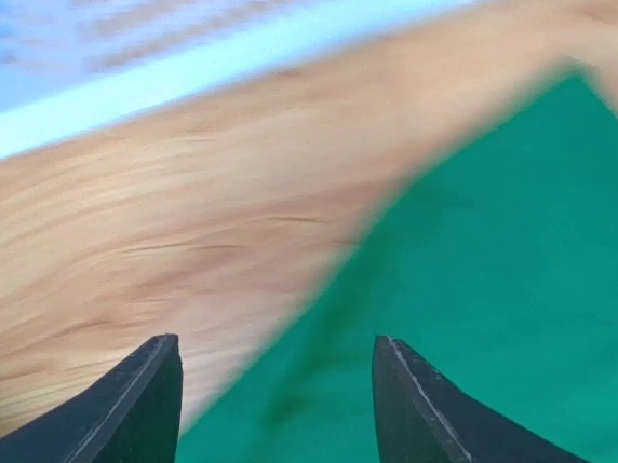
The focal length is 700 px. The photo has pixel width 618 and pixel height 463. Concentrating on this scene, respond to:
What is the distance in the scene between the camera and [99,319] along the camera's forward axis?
308 millimetres

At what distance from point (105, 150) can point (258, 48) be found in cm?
14.5

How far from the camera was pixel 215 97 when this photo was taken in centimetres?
29.9

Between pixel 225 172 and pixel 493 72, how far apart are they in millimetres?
115

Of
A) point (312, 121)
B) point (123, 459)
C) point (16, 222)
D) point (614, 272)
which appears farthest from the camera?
point (16, 222)

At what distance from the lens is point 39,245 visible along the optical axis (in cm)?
31.4

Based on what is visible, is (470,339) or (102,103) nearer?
(102,103)

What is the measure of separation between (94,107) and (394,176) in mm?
129

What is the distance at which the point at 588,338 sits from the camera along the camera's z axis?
267mm

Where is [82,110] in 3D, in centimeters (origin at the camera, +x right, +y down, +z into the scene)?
(-6.5, -3.4, 19.8)

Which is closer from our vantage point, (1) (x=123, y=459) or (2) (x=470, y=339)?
(1) (x=123, y=459)

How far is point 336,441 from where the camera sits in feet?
0.933

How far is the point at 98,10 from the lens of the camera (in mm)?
306

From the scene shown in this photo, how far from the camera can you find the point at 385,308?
0.925ft

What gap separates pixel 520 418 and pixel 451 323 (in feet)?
0.149

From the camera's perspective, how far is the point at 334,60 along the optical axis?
28.9cm

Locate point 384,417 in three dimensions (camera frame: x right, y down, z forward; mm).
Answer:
(14, 35, 129)

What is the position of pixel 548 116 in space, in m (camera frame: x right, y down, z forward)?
(0.091, -0.044, 0.272)

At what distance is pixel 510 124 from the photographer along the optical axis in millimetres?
274

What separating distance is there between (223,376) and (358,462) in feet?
0.221

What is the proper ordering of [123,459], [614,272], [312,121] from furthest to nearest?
[312,121], [614,272], [123,459]

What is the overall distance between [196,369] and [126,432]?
20.6 centimetres

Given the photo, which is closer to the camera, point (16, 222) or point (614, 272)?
point (614, 272)
